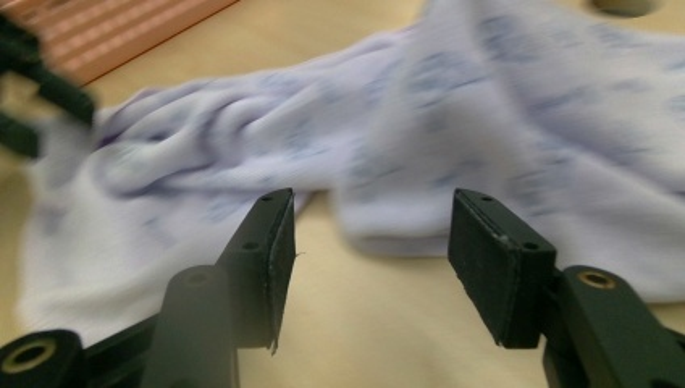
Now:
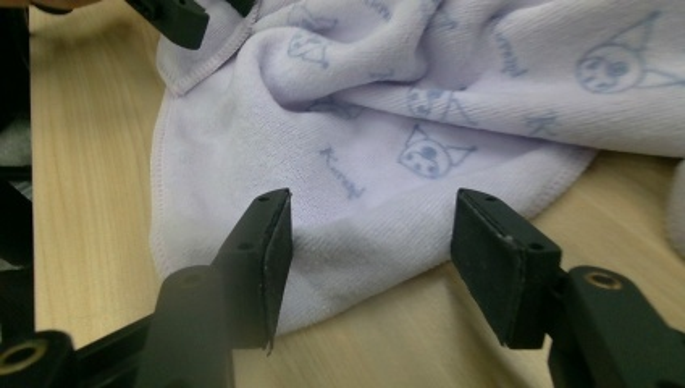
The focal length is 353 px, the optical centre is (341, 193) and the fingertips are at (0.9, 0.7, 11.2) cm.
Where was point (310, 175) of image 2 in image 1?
[137, 238]
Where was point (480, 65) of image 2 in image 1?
[242, 152]
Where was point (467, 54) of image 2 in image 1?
[231, 148]
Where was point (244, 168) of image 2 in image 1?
[90, 243]
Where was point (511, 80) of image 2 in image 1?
[258, 158]
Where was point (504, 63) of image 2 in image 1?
[254, 150]
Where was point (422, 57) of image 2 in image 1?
[205, 152]
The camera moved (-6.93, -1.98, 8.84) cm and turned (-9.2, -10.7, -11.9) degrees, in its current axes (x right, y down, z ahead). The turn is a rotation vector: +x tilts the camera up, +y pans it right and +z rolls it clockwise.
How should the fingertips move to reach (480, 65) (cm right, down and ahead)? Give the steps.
Match in image 1: (242, 152)
Lens distortion: small
Without the rotation = (242, 152) rotated by (9.2, 10.7, 11.9) degrees = (324, 82)
Shift in x = 324 − 480 = -156 px
Pixels from centre = 324 − 341 = -17 px
Depth = (focal length × move right − pixels from centre × move ahead) ÷ shift = (353 × (-6.93) − (-17) × 8.84) ÷ (-156) = (-2446.29 − (-150.28)) ÷ (-156) = -2296.01 ÷ (-156) = 14.7 cm
Right of the camera = (x − centre x) × depth ÷ focal length = (480 − 341) × 14.7 ÷ 353 = 5.8 cm
Down from the camera = (y − centre y) × depth ÷ focal length = (65 − 193) × 14.7 ÷ 353 = -5.3 cm
From the fingertips = (right, down, depth) − fingertips = (5.8, -5.3, 14.7) − (0.9, 0.7, 11.2) = (4.9, -6.0, 3.5) cm
Is that point where the fingertips would close? no
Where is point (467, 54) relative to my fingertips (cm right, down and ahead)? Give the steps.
Match in image 1: (231, 148)
Lens distortion: small
Without the rotation = (231, 148) rotated by (9.2, 10.7, 11.9) degrees = (314, 76)
Shift in x = 314 − 467 = -153 px
Pixels from centre = 314 − 341 = -27 px
Depth = (focal length × move right − pixels from centre × move ahead) ÷ shift = (353 × (-6.93) − (-27) × 8.84) ÷ (-153) = (-2446.29 − (-238.68)) ÷ (-153) = -2207.61 ÷ (-153) = 14.4 cm
Right of the camera = (x − centre x) × depth ÷ focal length = (467 − 341) × 14.4 ÷ 353 = 5.1 cm
Down from the camera = (y − centre y) × depth ÷ focal length = (54 − 193) × 14.4 ÷ 353 = -5.7 cm
From the fingertips = (right, down, depth) − fingertips = (5.1, -5.7, 14.4) − (0.9, 0.7, 11.2) = (4.2, -6.4, 3.2) cm
Is that point where the fingertips would close? no
